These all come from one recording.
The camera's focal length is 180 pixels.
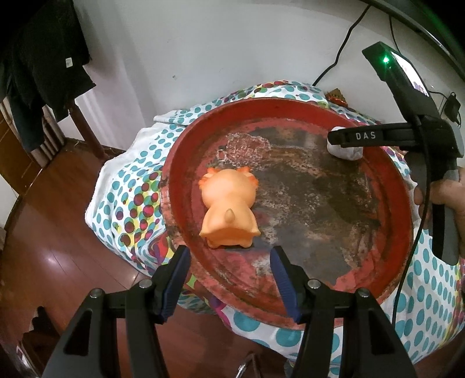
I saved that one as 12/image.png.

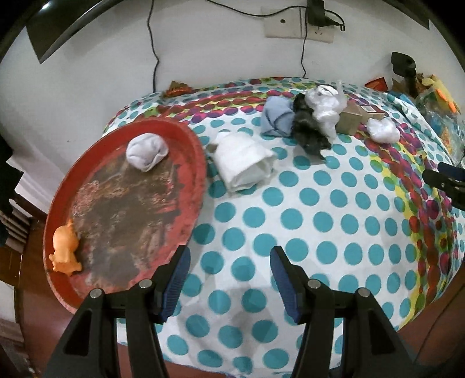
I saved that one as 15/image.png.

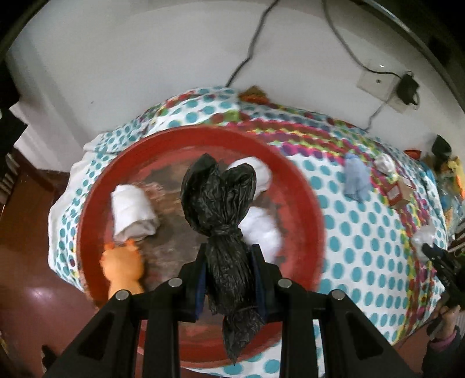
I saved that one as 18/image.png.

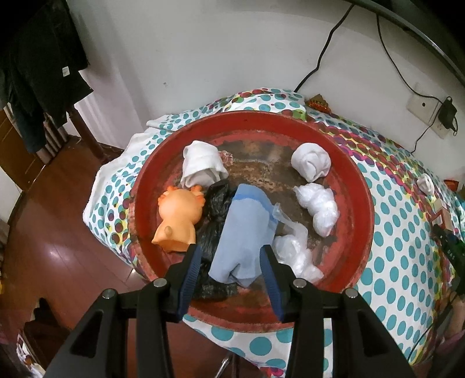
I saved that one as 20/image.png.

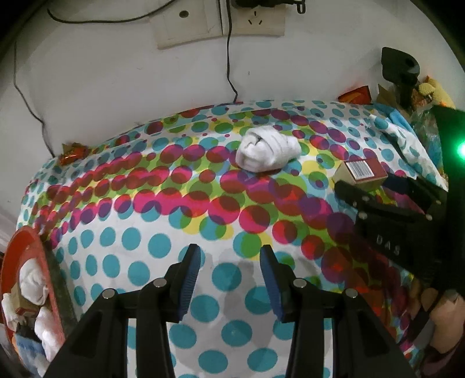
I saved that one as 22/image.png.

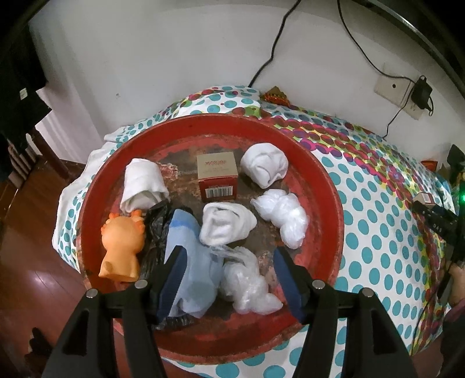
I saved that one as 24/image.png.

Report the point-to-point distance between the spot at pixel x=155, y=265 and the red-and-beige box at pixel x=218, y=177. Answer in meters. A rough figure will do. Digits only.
0.11
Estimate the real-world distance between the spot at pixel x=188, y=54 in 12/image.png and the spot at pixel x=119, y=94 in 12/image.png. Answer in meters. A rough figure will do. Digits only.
0.46
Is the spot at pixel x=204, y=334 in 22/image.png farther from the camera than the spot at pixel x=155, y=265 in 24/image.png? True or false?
False.
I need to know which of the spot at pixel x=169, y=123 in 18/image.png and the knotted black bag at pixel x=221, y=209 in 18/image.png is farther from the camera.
spot at pixel x=169, y=123 in 18/image.png
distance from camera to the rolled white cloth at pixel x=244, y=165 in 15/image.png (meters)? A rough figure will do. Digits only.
0.17
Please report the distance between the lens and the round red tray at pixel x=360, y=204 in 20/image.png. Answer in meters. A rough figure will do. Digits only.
0.20
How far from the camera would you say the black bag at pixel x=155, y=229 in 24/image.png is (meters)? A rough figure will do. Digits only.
0.17
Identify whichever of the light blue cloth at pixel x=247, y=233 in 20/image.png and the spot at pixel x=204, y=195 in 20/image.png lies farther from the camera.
spot at pixel x=204, y=195 in 20/image.png
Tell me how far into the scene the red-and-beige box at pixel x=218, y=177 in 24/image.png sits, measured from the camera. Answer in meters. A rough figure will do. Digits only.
0.19
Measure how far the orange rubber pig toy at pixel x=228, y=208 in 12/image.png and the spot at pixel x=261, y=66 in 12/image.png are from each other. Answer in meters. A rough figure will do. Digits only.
0.43
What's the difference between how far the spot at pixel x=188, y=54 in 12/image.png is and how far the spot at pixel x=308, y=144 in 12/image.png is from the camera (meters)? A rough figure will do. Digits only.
0.14
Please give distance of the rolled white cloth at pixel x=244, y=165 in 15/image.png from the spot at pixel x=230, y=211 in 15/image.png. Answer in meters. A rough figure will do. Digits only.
0.05
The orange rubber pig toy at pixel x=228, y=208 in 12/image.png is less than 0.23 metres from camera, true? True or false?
True.
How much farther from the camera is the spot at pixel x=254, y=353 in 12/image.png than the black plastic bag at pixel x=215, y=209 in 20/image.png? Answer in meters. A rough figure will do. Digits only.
0.31
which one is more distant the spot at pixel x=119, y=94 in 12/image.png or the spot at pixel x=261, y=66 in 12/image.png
spot at pixel x=119, y=94 in 12/image.png
